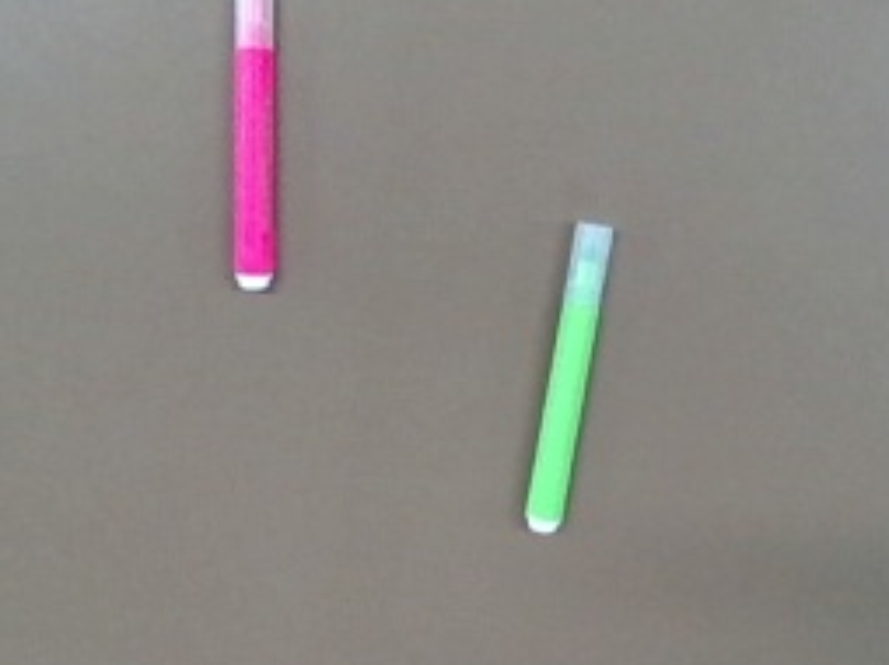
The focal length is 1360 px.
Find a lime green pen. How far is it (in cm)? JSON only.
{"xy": [565, 379], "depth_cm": 56.6}
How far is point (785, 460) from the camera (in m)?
0.581
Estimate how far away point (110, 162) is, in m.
0.562
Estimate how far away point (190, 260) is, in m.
0.569
